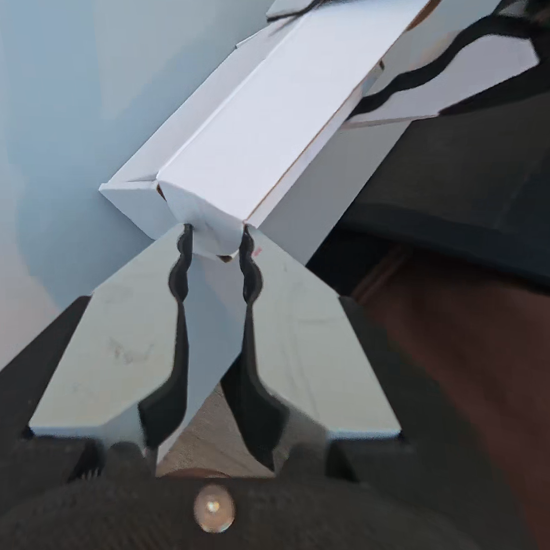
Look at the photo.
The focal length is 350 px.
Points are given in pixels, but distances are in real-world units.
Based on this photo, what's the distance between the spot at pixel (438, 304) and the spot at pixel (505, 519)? 32.7 cm
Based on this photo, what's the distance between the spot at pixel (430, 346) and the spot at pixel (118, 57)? 34.0 cm
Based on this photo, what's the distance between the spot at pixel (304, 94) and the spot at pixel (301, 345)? 11.6 cm
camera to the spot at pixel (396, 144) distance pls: 42.0 cm
